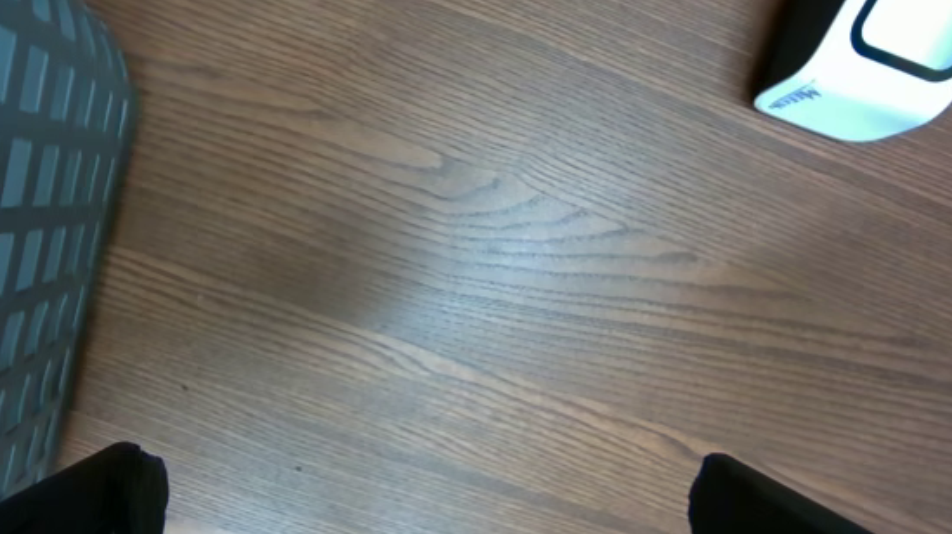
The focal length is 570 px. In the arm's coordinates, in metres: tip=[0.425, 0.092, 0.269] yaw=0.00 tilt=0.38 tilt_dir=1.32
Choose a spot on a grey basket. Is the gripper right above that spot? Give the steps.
Grey basket: at (0, 96)
Spot straight below the gripper: (379, 292)
Offset right in the image ≈ -0.131 m
Offset up in the image ≈ 0.085 m
Image right, in the arm's axes = (cos(yaw), sin(yaw)) = (cos(0.00), sin(0.00)) = (1.000, 0.000)
Image up, in the arm's axes = (-sin(yaw), cos(yaw)) = (0.000, 1.000)
Move = offset right × image right + offset up × image up = -0.131 × (1.000, 0.000) + 0.085 × (0.000, 1.000) = (-0.131, 0.085) m
Goal = tip + move = (0.425, 0.092) + (-0.131, 0.085) = (0.294, 0.177) m
Length of the move = √((-0.131)² + 0.085²) = 0.156 m
Lined up (within 0.02 m)? 0.156 ≥ 0.02, so no
